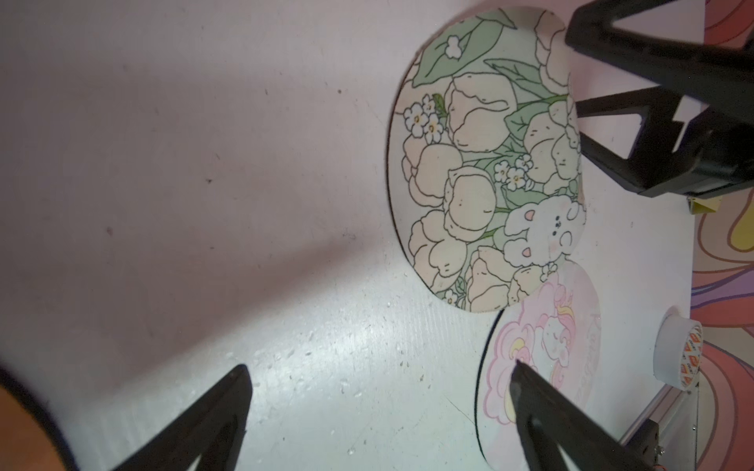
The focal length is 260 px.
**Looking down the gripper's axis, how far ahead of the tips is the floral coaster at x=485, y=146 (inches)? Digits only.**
4

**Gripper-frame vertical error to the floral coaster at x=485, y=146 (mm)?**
up by 58

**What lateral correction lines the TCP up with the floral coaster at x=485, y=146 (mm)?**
right by 70

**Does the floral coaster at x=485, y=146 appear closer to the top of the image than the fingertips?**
yes

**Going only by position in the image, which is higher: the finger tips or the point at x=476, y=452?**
the finger tips

